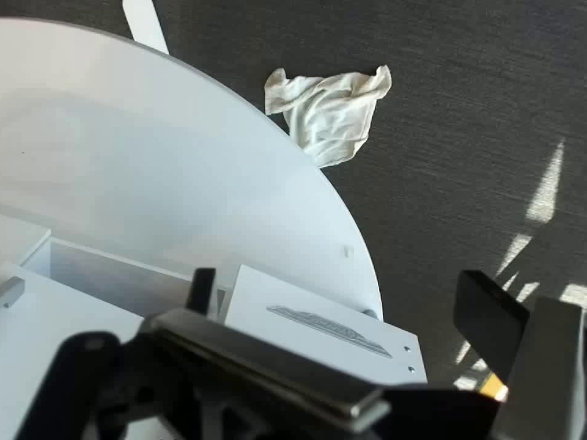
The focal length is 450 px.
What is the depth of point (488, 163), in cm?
126.8
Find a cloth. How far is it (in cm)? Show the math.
Pixel: (326, 106)
Edge pixels: (327, 77), (329, 165)
Size in the image = √((329 − 327)² + (165 − 77)²) = 88 px
Real size ≈ 25.2 cm
Distance = focal length × real size / size in the image = 450 × 25.2 / 88 = 128.9 cm
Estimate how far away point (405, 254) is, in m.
1.46
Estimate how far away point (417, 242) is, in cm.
143.5
